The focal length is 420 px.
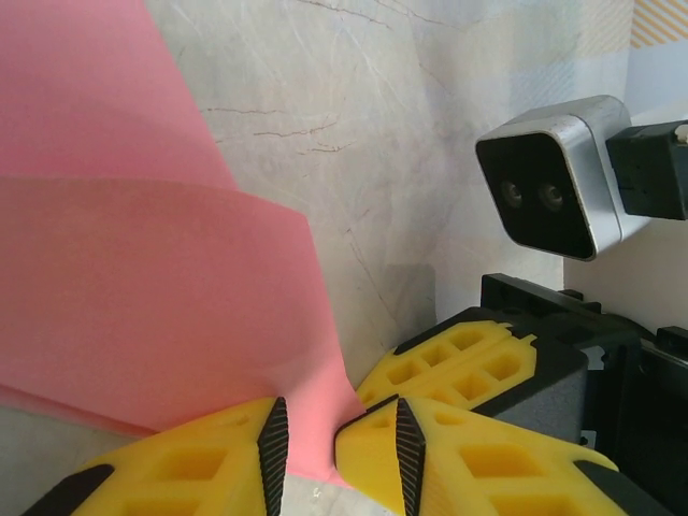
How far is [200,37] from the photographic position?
84mm

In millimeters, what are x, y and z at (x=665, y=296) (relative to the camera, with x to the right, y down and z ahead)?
(97, 11, 124)

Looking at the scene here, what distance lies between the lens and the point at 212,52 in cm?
8.6

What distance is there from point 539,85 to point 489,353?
0.194m

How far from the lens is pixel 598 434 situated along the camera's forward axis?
126mm

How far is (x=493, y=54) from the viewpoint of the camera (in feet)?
0.638

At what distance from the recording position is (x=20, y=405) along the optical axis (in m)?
0.067

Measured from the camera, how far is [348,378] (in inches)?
5.26

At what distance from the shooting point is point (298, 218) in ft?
0.357

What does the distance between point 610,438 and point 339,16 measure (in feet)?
0.471

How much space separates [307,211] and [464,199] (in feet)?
0.323

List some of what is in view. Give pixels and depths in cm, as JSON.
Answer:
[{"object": "paper", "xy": [139, 269], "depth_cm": 7.7}]

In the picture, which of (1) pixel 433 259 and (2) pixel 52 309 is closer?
(2) pixel 52 309

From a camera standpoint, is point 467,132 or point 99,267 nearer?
point 99,267

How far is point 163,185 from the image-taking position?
7.9 cm

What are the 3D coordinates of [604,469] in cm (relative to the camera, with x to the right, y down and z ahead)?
(3.9, 3.1, 6.1)

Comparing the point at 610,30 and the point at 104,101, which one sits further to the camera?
the point at 610,30

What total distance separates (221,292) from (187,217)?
1.8 cm
